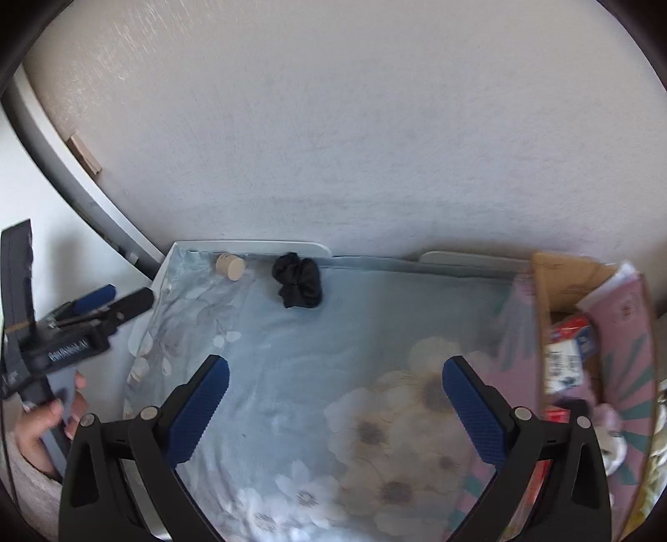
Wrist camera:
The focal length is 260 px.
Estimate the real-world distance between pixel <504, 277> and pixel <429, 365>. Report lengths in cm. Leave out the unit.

14.3

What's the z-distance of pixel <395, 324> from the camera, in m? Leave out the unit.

0.261

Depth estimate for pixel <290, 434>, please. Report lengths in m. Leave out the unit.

0.223

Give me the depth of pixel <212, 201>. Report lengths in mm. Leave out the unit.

271

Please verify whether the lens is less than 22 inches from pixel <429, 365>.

yes

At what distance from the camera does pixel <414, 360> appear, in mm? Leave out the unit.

238

